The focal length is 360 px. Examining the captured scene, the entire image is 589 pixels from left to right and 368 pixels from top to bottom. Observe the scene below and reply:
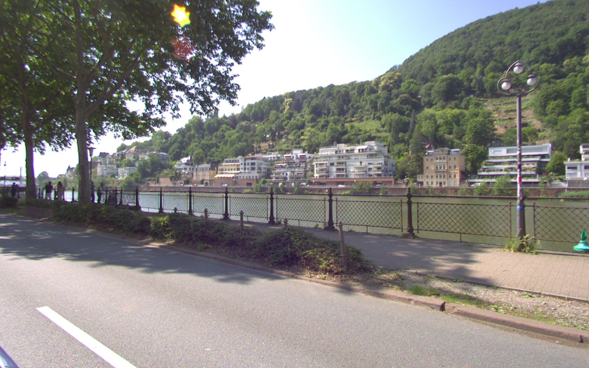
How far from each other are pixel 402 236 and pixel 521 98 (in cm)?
415

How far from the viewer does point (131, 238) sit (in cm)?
1021

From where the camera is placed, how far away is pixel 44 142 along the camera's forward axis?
46576 millimetres

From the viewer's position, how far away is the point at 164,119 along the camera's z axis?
28732 millimetres

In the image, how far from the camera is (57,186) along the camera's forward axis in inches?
1079

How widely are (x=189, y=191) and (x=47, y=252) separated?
817cm

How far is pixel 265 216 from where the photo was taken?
13.0 m

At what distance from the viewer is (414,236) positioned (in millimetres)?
9516

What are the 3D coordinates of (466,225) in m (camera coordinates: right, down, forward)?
(4.07, 0.97, 8.72)

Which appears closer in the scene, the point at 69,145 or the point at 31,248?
the point at 31,248

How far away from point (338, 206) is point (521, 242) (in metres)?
4.85

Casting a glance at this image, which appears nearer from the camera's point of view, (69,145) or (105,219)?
(105,219)

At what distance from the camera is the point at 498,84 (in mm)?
7857

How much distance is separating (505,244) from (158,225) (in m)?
8.67

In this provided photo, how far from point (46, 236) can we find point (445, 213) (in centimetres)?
1139

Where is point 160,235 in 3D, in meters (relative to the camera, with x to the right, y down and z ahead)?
(-3.68, 1.38, 9.67)

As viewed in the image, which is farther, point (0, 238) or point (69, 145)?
point (69, 145)

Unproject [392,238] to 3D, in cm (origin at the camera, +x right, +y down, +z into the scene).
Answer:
(257, 138, 957)

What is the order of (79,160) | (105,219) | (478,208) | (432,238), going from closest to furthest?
(478,208), (432,238), (105,219), (79,160)

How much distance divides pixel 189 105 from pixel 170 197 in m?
8.42

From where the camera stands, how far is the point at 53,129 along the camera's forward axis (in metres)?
36.6

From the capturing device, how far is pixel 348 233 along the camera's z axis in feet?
35.1

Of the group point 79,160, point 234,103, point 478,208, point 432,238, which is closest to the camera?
point 478,208
